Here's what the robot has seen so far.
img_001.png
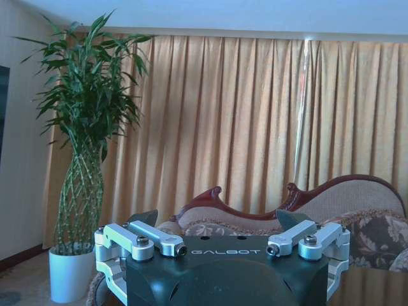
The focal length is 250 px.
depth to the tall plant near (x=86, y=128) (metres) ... 1.83
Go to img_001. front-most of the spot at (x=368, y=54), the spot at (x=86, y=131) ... spot at (x=86, y=131)
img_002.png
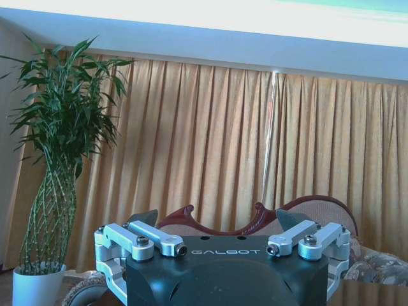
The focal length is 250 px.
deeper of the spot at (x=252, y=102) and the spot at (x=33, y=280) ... spot at (x=252, y=102)
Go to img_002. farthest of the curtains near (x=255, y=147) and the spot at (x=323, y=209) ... curtains near (x=255, y=147)
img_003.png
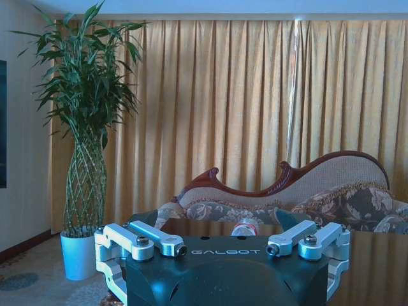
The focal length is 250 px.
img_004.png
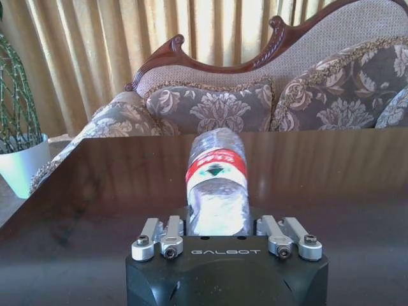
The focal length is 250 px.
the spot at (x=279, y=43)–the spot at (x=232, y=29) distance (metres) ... 0.56
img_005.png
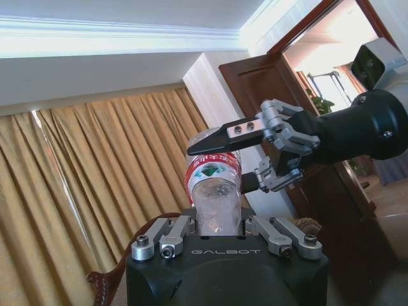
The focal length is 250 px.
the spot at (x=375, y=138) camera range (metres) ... 0.23
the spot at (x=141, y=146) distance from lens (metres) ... 2.59
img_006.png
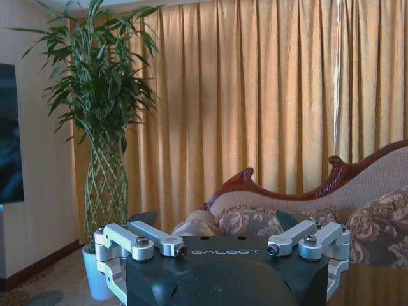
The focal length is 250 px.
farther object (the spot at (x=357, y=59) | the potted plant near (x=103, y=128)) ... spot at (x=357, y=59)
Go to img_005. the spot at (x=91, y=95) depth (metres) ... 2.36
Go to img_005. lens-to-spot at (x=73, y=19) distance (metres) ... 1.64
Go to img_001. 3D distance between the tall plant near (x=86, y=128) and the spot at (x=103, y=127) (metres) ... 0.12
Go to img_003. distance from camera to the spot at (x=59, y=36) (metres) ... 1.82
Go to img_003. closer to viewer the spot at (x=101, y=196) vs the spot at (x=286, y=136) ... spot at (x=101, y=196)
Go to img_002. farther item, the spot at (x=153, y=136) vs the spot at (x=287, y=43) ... spot at (x=153, y=136)
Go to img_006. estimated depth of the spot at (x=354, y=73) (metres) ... 2.06
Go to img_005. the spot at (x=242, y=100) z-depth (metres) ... 2.21
